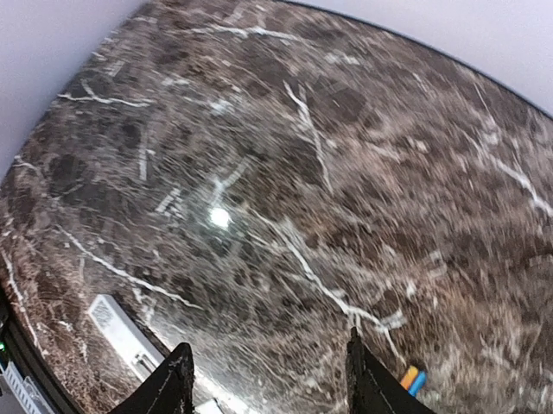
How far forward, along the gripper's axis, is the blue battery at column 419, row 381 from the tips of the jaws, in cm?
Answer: roughly 7.3 cm
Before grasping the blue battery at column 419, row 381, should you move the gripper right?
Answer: yes
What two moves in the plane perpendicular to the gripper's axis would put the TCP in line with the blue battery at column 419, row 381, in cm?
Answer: right by 14.9 cm / down by 16.8 cm
